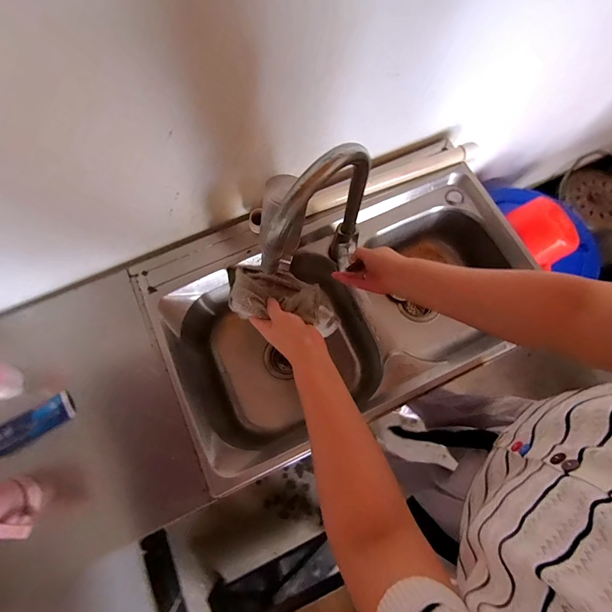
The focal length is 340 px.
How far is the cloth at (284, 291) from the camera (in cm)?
54.1
